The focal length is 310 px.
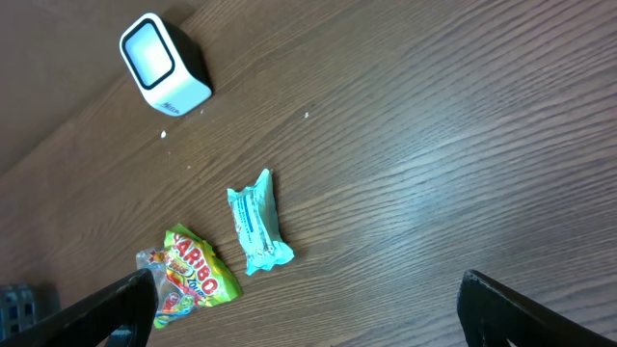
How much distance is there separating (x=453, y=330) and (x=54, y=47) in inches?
27.74

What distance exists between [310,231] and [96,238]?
453 millimetres

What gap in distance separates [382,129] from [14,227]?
2.897ft

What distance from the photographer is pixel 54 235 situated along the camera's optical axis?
25.85 inches

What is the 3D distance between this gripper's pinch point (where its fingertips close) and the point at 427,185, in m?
0.28

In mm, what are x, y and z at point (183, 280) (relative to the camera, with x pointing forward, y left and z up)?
(431, 169, -151)

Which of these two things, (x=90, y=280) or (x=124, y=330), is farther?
(x=90, y=280)

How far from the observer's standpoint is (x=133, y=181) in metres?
0.56

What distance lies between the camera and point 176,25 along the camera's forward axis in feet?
1.76

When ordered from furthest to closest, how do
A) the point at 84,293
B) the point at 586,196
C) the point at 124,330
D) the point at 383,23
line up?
the point at 84,293 → the point at 383,23 → the point at 586,196 → the point at 124,330

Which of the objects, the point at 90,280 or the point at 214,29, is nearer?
the point at 214,29

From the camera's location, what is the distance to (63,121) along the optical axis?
68.1cm

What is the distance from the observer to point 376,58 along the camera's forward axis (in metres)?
0.38

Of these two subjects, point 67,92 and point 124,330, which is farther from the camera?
point 67,92

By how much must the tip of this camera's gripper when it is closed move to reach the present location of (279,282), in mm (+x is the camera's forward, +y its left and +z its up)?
(312, 34, -109)

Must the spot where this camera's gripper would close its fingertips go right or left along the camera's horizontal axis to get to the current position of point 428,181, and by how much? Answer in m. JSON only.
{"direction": "right", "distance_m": 0.133}

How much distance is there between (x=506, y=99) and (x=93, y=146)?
27.48 inches

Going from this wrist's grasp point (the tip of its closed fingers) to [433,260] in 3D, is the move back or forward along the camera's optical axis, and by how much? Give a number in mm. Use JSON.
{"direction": "forward", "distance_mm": 233}

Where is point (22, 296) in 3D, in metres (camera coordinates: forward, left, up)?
(0.584, 0.532, -0.234)

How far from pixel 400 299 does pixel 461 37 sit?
0.29m

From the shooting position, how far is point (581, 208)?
0.28 meters

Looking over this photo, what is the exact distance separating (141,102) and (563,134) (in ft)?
2.02

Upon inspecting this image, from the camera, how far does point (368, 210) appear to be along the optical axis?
1.191 feet

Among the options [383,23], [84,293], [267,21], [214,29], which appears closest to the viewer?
[383,23]

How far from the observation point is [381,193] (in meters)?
0.36

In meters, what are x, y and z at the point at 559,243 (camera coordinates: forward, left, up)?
(0.282, -0.232, -0.065)

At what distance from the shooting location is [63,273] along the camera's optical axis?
0.63 m
